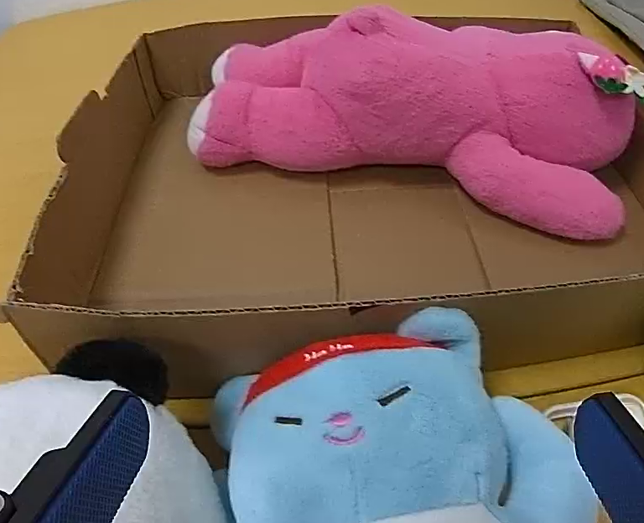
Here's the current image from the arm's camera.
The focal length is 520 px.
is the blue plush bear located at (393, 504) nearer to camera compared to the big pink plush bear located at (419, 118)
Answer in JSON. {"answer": true}
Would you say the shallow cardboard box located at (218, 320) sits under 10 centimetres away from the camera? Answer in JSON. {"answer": false}
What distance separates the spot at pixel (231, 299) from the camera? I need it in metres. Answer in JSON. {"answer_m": 0.334}
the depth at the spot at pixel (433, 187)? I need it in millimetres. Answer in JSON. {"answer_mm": 405}
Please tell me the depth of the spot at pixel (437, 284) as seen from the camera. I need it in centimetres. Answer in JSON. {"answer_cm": 33.7}
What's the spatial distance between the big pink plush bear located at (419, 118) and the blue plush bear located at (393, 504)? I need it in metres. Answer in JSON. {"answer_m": 0.278}
